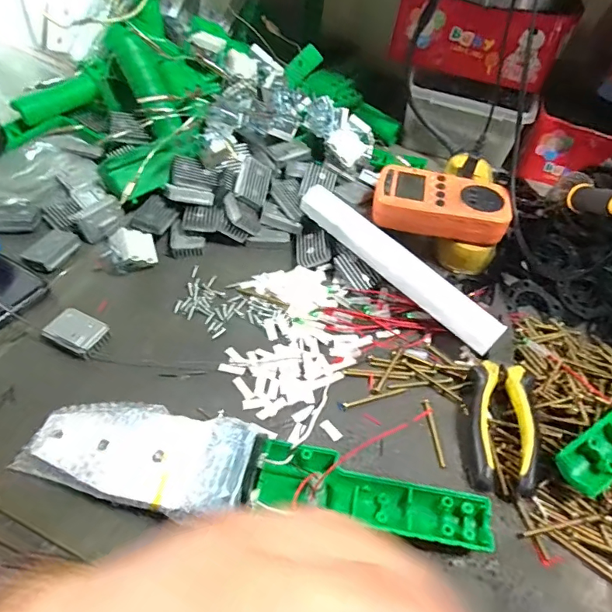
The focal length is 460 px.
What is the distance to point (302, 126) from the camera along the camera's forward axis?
55.0 centimetres

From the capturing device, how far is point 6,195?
0.474 m

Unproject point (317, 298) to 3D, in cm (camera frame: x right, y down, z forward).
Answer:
(1.1, -0.7, 43.2)

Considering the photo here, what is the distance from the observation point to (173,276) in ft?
1.441

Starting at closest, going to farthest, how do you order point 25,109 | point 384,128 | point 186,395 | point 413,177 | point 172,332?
1. point 186,395
2. point 172,332
3. point 413,177
4. point 25,109
5. point 384,128

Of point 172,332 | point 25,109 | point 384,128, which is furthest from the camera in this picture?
point 384,128

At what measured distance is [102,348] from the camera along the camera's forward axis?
14.95 inches

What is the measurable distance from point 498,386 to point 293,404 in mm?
169

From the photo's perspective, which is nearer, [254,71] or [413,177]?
[413,177]

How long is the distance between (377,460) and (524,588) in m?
0.117

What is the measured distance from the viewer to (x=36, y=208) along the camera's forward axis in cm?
47.1

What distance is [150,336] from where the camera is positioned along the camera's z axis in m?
0.397

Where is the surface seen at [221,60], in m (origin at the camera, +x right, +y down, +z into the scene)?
(-0.099, -0.289, 0.536)

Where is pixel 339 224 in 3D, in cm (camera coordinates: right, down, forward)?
(3.4, -8.2, 45.4)

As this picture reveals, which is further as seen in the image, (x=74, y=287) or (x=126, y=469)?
(x=74, y=287)

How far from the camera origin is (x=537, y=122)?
573 mm

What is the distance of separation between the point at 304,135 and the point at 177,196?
0.183 meters

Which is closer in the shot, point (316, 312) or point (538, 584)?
point (538, 584)

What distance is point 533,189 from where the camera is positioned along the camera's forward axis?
0.582 metres

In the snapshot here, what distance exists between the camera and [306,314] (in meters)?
0.417

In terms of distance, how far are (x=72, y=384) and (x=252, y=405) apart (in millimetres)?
140

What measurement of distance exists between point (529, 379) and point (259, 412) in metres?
0.214

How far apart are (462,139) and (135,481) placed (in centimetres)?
56.1
